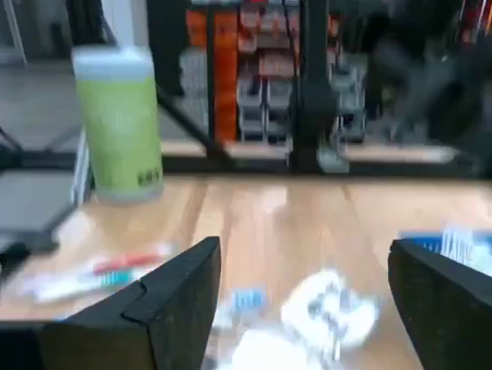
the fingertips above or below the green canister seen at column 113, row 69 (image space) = below
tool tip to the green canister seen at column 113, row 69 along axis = 0.389 m
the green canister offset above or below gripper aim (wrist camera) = 0.042 m up
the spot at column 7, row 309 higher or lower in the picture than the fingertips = lower
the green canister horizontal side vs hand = left
